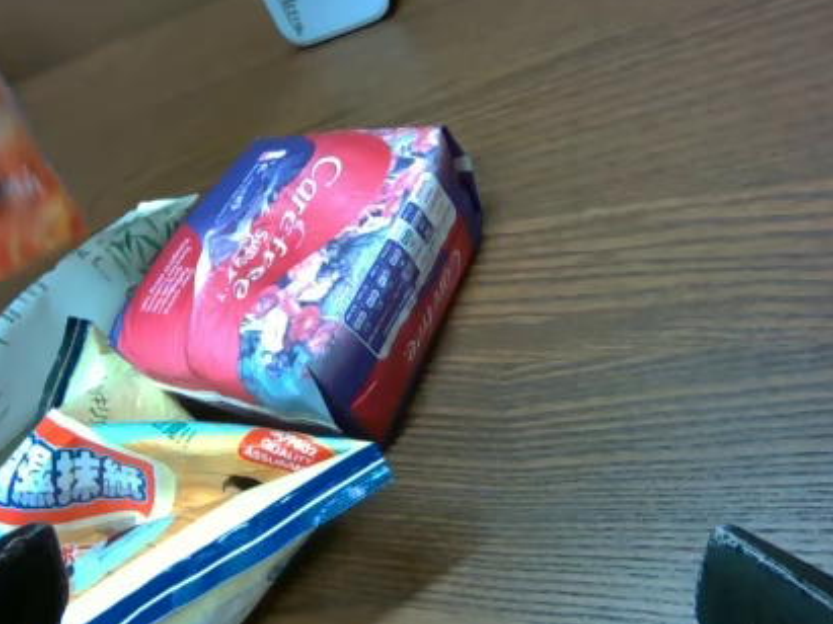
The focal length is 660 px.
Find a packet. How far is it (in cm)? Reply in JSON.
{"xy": [286, 308], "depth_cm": 23.3}
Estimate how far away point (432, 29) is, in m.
0.423
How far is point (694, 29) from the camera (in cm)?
31.3
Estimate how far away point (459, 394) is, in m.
0.252
